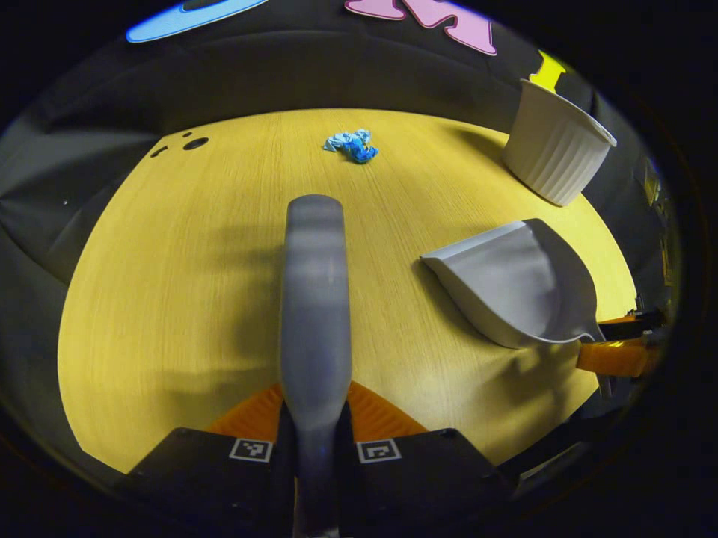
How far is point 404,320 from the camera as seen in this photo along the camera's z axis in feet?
0.59

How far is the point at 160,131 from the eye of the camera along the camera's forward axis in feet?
1.09

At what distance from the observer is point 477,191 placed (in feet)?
1.00

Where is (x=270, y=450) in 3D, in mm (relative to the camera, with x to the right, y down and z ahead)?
(-27, 72, 56)

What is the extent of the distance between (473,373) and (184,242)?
0.30 metres

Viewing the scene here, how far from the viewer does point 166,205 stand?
0.733 ft

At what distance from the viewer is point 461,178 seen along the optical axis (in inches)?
12.49

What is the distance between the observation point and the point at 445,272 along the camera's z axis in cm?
19.8

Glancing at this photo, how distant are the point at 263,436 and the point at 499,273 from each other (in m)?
0.23

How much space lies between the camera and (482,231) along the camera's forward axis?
254mm

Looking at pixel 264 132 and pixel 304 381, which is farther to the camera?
pixel 264 132

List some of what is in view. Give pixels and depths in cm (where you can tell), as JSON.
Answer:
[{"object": "grey broom", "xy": [315, 299], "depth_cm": 11.4}, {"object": "white ribbed garbage bin", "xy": [553, 153]}, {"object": "grey dustpan", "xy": [516, 288], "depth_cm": 19.8}, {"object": "yellow table", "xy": [176, 299], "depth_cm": 16.1}]

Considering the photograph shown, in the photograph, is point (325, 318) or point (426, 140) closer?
point (325, 318)

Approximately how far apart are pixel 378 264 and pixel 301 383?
0.454 ft

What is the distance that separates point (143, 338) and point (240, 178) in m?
0.24

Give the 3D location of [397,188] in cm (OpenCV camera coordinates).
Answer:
(5.1, -11.2, 27.9)

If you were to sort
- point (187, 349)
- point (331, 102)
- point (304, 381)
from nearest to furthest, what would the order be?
point (304, 381)
point (187, 349)
point (331, 102)

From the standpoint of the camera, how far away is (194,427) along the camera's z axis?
106mm
